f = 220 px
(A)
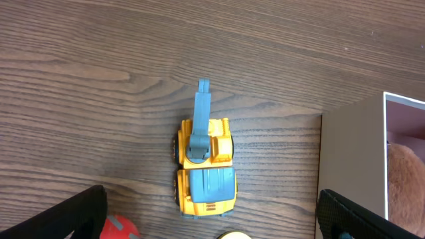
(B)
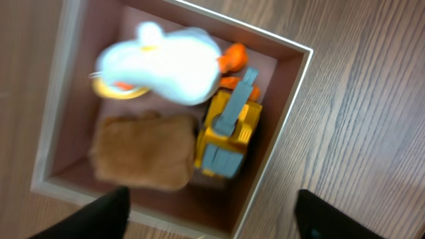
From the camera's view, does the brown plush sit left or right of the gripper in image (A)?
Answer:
right
